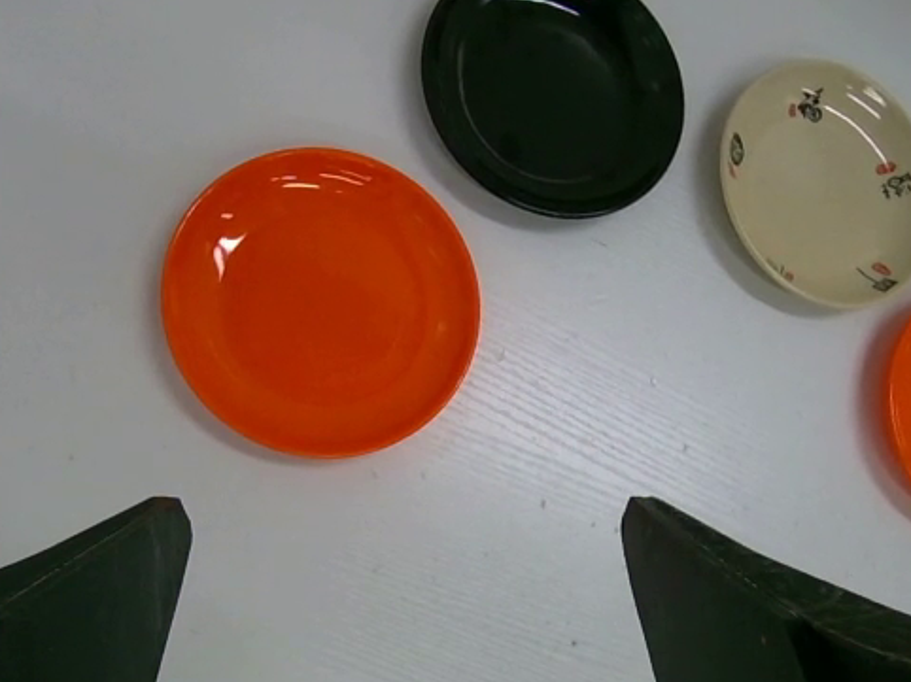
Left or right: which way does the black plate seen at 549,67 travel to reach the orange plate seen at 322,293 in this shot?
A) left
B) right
A) left
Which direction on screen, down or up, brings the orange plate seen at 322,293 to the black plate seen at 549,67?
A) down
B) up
B) up
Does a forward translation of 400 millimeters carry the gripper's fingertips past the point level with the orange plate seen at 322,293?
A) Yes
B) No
A) Yes
